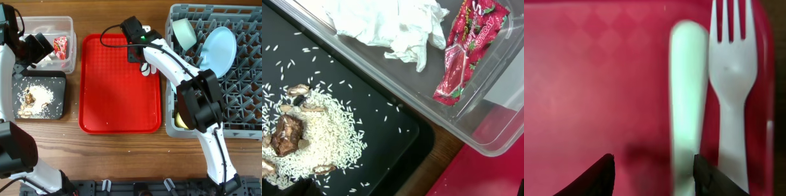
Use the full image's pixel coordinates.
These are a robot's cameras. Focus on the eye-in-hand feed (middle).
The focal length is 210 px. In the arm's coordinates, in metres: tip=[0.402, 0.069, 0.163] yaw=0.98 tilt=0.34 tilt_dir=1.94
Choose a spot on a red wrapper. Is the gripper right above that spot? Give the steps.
Red wrapper: pixel (466, 47)
Spot straight below the gripper: (388, 117)
Gap right in the image ~ 0.086 m
Gap up in the image ~ 0.084 m
Image right, in the arm's axes = (cos(yaw), sin(yaw)) = (cos(0.98), sin(0.98)) = (0.557, 0.830)
Image up, in the arm's axes = (-sin(yaw), cos(yaw)) = (-0.830, 0.557)
Move = gap right * image right + gap up * image up = 0.086 * (0.557, 0.830) + 0.084 * (-0.830, 0.557) = (-0.022, 0.118) m
New position = tip + move = (0.402, 0.069) + (-0.022, 0.118) = (0.380, 0.187) m
Distance to move = sqrt((-0.022)**2 + 0.118**2) = 0.120 m
Lined up (within 0.02 m)? 0.120 >= 0.02, so no
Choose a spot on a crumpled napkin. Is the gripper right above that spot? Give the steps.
Crumpled napkin: pixel (393, 23)
Spot straight below the gripper: (388, 117)
Gap right in the image ~ 0.003 m
Gap up in the image ~ 0.102 m
Image right, in the arm's axes = (cos(yaw), sin(yaw)) = (cos(0.98), sin(0.98)) = (0.557, 0.830)
Image up, in the arm's axes = (-sin(yaw), cos(yaw)) = (-0.830, 0.557)
Move = gap right * image right + gap up * image up = 0.003 * (0.557, 0.830) + 0.102 * (-0.830, 0.557) = (-0.083, 0.059) m
New position = tip + move = (0.402, 0.069) + (-0.083, 0.059) = (0.319, 0.128) m
Distance to move = sqrt((-0.083)**2 + 0.059**2) = 0.102 m
Lined up (within 0.02 m)? 0.102 >= 0.02, so no
